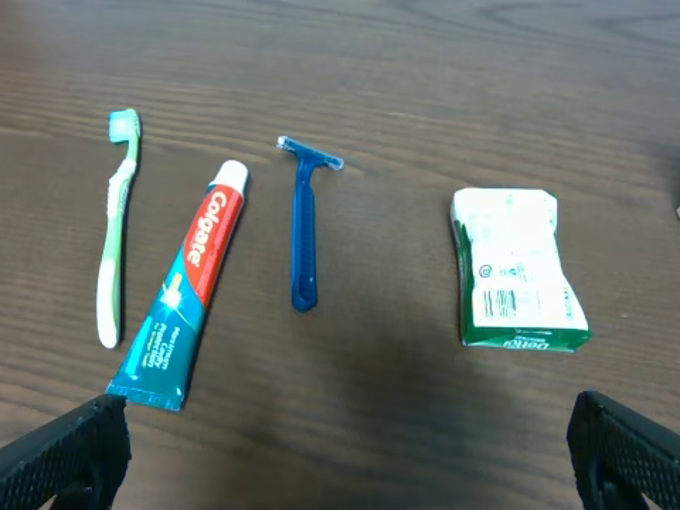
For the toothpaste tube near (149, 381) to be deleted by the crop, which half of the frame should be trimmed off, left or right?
left

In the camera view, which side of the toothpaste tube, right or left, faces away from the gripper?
left

